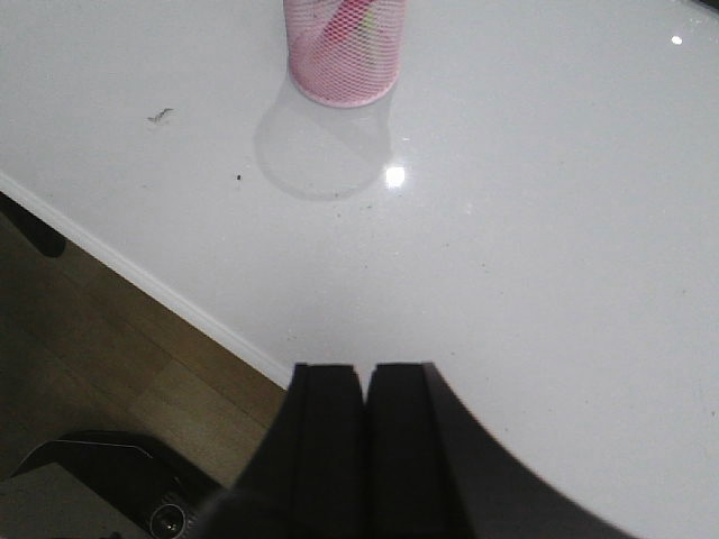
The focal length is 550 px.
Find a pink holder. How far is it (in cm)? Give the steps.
Location: (343, 42)
Edges: (289, 53), (398, 53)
Span in the image = 398 − 289 = 109 px
Actual span ≈ 7.3 cm
Depth = focal length × actual span ÷ span in the image = 550 × 7.3 ÷ 109 = 36.8 cm
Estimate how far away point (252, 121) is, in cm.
38.3
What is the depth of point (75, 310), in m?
1.125
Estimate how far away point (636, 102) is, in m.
0.402
